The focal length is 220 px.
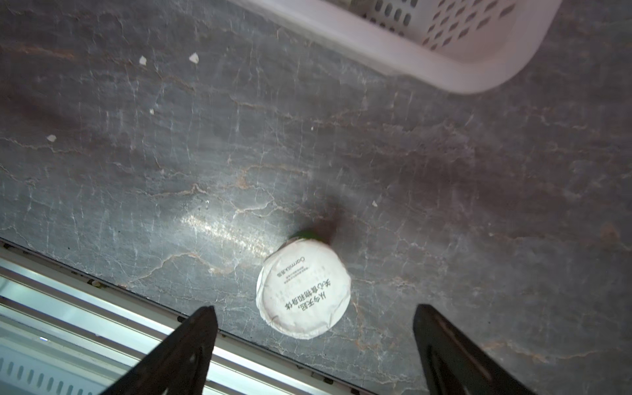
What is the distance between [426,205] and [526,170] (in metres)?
0.107

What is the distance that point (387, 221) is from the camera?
0.231 meters

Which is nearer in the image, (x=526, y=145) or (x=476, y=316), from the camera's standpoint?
(x=526, y=145)

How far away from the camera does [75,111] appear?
213 mm

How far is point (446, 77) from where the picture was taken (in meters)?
0.116

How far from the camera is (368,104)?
0.217 meters

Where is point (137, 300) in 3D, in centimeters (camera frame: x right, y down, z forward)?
(-19.1, 10.9, 24.1)

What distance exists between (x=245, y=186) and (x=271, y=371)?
0.197m

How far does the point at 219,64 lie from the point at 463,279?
32.5 centimetres

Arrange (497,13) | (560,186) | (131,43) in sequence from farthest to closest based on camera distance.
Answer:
(560,186) > (131,43) > (497,13)

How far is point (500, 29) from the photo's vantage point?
124mm

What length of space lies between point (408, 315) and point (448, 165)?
0.157m

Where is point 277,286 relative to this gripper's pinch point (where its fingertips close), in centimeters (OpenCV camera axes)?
(-2.7, 1.5, 7.3)

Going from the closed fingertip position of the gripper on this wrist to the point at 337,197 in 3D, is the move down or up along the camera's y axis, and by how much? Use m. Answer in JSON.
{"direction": "up", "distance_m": 0.047}

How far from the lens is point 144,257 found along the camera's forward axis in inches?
9.13

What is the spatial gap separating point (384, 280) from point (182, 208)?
0.223 meters

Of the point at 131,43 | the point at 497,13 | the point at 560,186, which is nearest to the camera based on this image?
the point at 497,13

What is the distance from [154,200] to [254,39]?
0.582 feet

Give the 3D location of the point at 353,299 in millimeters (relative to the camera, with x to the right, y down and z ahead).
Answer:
(44, 107, 241)

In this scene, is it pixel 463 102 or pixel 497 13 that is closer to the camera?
pixel 497 13

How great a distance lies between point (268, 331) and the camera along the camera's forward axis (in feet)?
0.801

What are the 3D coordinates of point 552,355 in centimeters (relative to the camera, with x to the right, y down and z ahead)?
(27.4, 17.2, 25.2)

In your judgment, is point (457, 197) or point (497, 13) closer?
point (497, 13)

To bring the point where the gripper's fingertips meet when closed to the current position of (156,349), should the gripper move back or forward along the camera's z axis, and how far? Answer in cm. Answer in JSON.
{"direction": "back", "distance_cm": 2.2}

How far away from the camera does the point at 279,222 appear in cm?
23.0

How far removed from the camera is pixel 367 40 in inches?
4.44

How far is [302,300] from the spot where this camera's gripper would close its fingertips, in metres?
0.082
